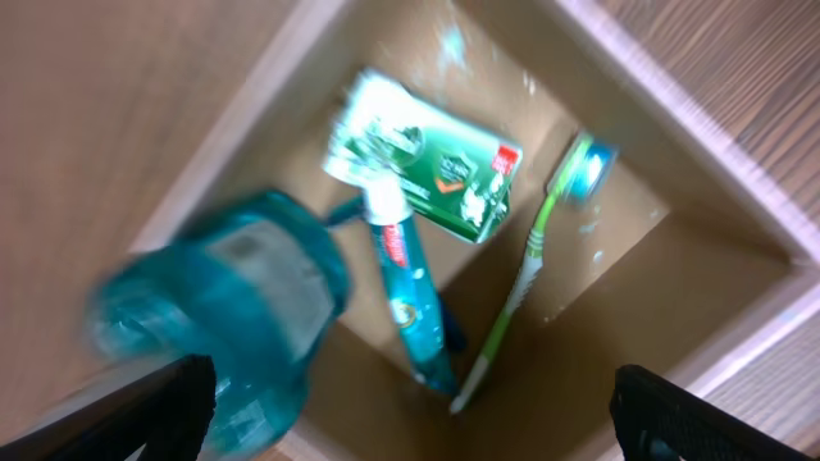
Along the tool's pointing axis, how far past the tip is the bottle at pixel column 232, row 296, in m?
0.051 m.
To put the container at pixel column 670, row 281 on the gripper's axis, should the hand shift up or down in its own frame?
Down.
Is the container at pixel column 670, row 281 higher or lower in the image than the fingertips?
Higher.
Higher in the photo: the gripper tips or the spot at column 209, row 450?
The gripper tips.
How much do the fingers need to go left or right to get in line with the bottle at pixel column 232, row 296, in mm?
Left: 62 mm.
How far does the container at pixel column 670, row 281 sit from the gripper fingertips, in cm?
15.7 cm.
